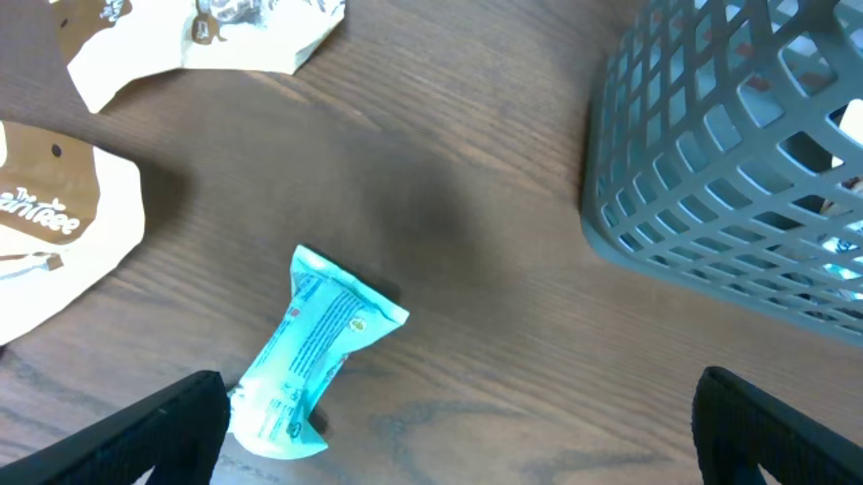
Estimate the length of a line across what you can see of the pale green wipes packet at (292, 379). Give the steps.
Actual size ≈ 11.3 cm
Opposite edges: (248, 450), (355, 278)
Size in pixels = √((355 - 248)² + (450 - 278)²) = 203 px
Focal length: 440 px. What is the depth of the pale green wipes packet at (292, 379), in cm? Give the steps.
Distance from the camera = focal length × actual size / size in pixels = 440 × 11.3 / 203 = 24.5 cm
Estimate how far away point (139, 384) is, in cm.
25.6
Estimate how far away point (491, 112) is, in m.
0.40
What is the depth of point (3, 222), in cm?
25.0
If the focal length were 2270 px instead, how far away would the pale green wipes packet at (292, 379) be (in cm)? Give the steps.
Distance from the camera = focal length × actual size / size in pixels = 2270 × 11.3 / 203 = 126.4 cm
